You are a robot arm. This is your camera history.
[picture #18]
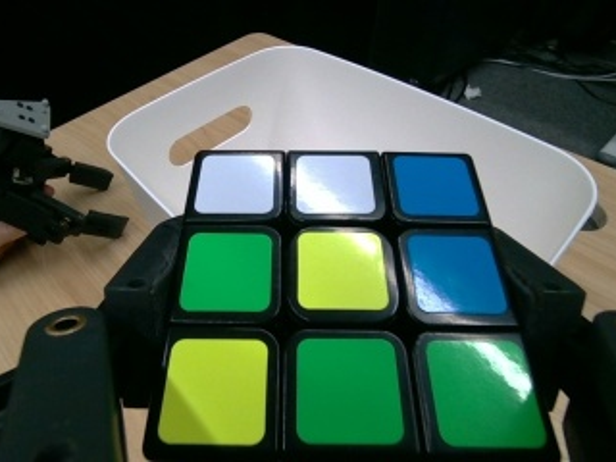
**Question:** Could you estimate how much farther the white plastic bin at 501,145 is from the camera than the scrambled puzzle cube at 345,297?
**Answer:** Approximately 19.2 cm.

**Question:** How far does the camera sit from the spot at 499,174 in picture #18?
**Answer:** Approximately 27.4 cm.

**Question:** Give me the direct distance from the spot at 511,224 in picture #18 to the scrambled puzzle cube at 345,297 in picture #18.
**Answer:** Approximately 25.0 cm.

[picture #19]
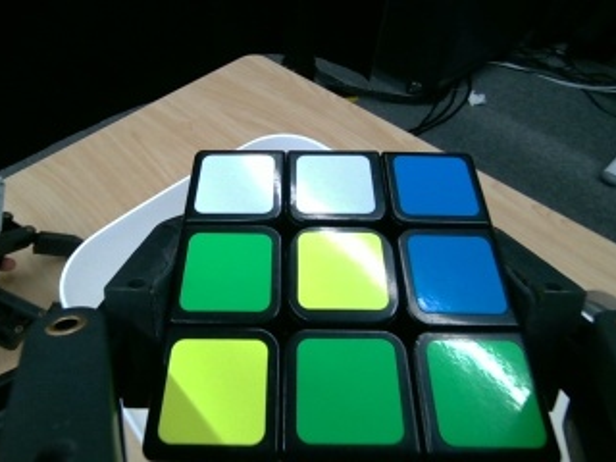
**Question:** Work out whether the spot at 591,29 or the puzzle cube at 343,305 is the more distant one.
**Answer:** The spot at 591,29.

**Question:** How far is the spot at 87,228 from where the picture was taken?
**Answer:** Approximately 42.0 cm.

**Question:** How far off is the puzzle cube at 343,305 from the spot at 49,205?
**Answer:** Approximately 47.0 cm.

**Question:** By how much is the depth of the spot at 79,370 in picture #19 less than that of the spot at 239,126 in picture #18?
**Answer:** 46.6 cm.

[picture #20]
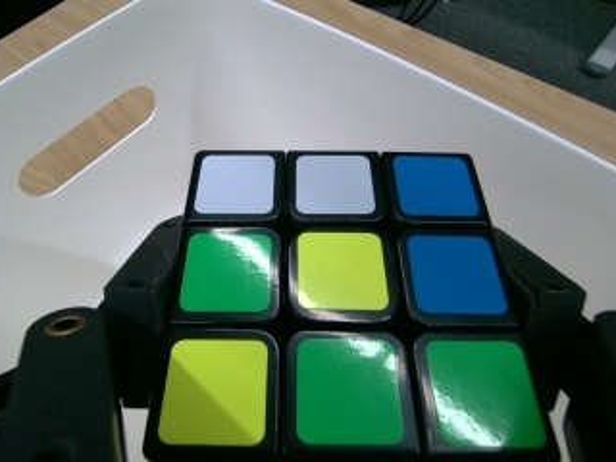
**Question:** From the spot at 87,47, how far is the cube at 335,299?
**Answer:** Approximately 18.2 cm.

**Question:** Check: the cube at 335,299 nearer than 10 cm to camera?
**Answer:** Yes.

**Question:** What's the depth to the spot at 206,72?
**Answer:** Approximately 23.7 cm.

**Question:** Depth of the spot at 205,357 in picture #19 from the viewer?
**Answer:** Approximately 6.3 cm.

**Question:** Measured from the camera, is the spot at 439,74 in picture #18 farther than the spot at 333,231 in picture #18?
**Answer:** Yes.

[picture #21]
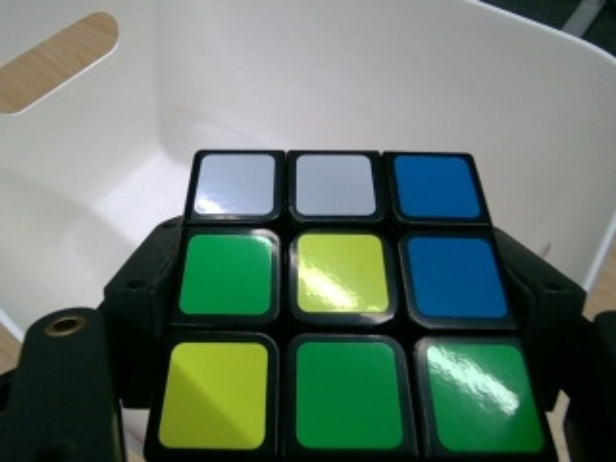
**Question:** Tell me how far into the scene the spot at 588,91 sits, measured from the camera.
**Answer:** Approximately 15.3 cm.

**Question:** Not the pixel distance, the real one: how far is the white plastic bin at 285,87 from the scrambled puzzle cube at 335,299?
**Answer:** Approximately 21.3 cm.

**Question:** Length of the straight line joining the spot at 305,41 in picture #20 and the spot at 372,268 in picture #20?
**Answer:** Approximately 15.1 cm.

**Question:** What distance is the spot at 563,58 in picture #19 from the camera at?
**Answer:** Approximately 179.9 cm.

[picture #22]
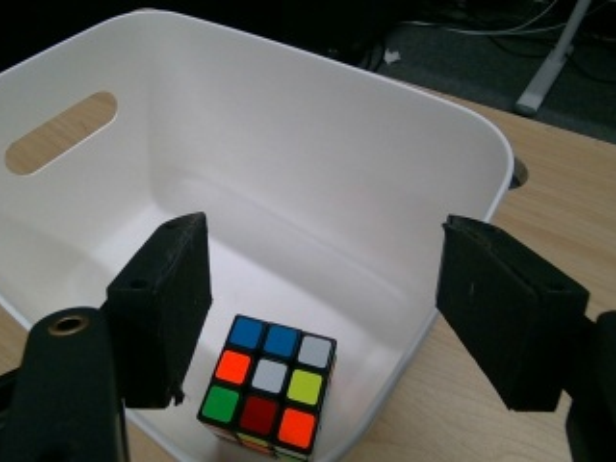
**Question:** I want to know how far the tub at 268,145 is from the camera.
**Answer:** Approximately 29.6 cm.

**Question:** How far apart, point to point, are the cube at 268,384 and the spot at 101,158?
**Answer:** Approximately 20.5 cm.

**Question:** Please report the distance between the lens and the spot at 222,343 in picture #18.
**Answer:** Approximately 6.5 cm.

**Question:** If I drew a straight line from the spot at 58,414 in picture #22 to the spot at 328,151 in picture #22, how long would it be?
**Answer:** Approximately 23.3 cm.

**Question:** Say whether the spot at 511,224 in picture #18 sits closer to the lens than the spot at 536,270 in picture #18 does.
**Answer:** No.

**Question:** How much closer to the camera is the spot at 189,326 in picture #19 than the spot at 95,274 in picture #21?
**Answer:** 19.3 cm.

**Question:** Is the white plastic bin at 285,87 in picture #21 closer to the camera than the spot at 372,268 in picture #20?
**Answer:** No.

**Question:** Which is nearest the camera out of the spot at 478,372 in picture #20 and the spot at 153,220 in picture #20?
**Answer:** The spot at 478,372 in picture #20.

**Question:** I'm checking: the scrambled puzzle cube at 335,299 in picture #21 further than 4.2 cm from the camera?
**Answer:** Yes.

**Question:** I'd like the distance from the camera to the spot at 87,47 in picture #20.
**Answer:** Approximately 18.4 cm.

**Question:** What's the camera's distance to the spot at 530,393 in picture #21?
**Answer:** Approximately 6.2 cm.

